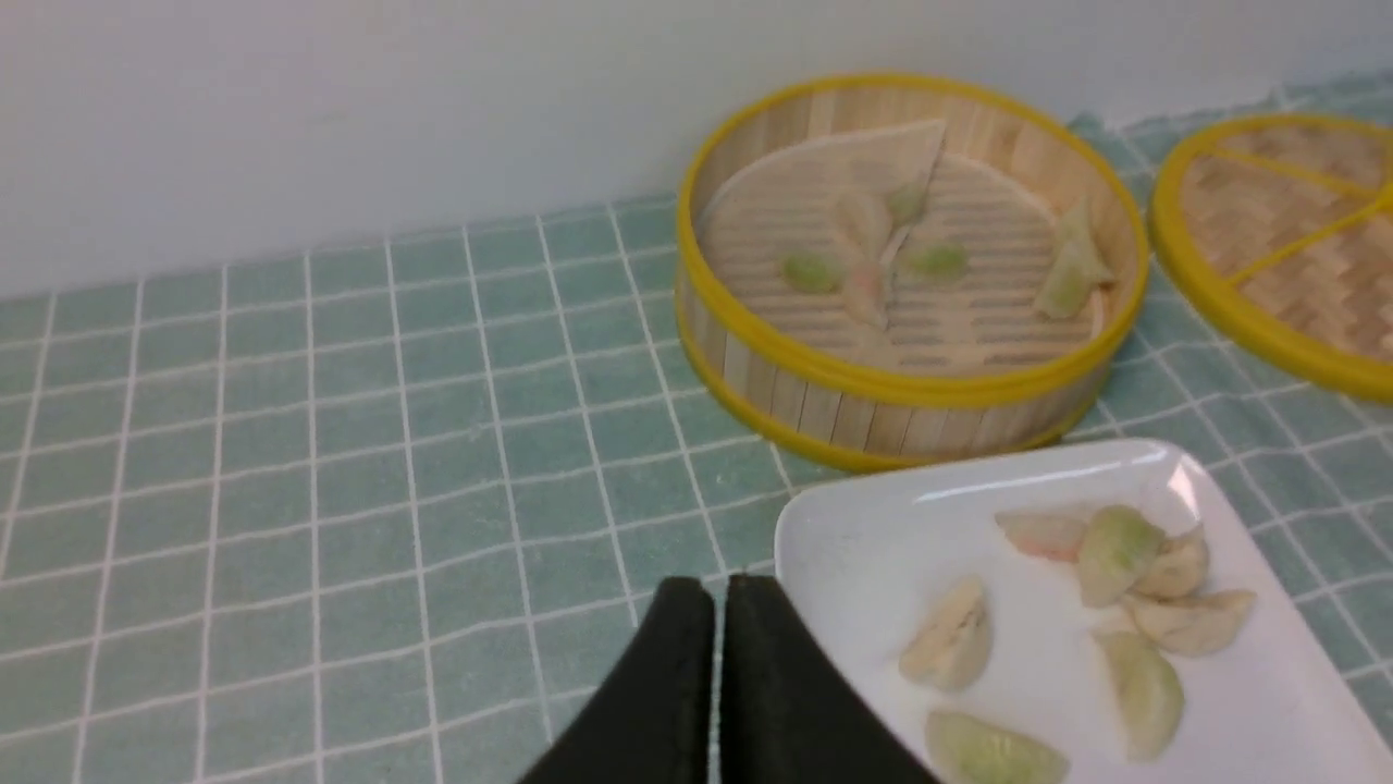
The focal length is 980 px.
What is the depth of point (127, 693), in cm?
42.9
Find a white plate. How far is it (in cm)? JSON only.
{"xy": [887, 535], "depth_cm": 48.8}
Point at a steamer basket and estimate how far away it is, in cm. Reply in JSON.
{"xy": [994, 382], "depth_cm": 47.5}
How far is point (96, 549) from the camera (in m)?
0.475
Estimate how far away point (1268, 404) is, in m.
0.565
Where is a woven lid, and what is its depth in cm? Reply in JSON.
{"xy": [1274, 186], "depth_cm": 64.9}
